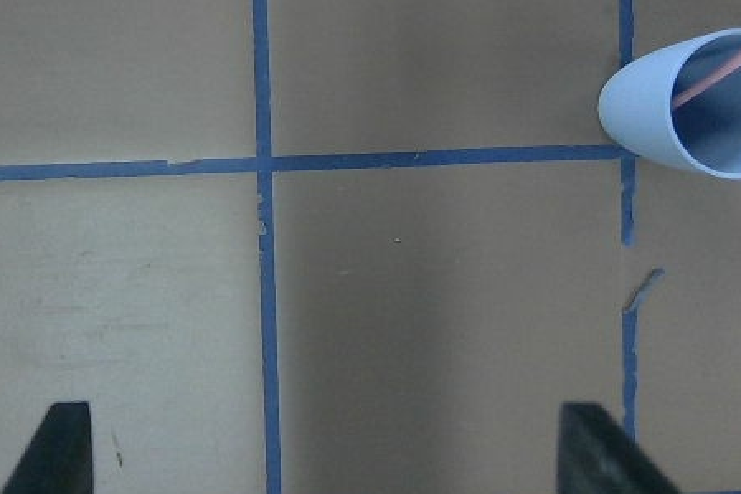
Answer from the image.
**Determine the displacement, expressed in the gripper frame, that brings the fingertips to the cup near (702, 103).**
Right: 26.2 centimetres, up: 4.8 centimetres, forward: 32.9 centimetres

